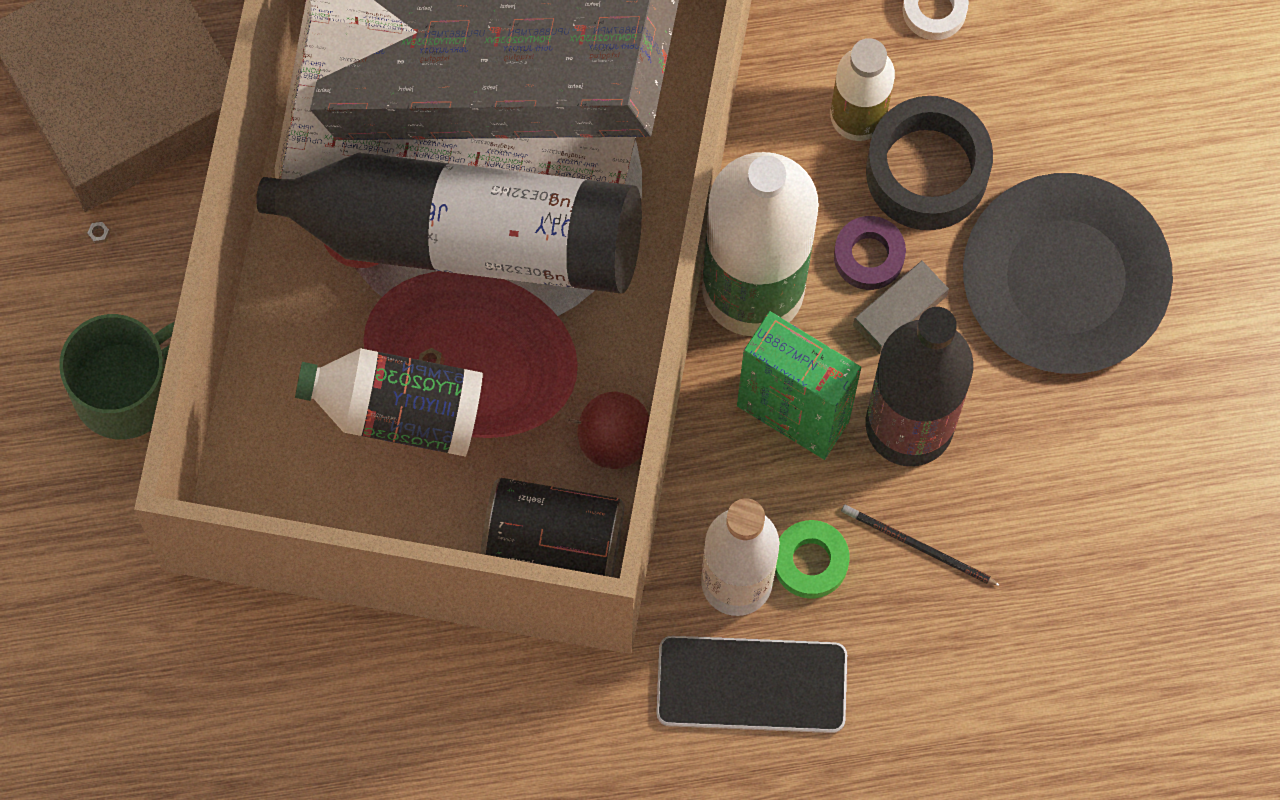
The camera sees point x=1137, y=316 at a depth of 358 cm.
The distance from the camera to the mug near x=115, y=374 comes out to 356 cm.
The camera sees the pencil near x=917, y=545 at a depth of 353 cm.
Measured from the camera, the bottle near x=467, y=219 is 337 cm away.
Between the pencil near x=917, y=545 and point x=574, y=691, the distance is 31 cm.
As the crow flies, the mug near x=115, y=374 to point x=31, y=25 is 31 cm.
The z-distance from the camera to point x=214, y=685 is 350 cm.
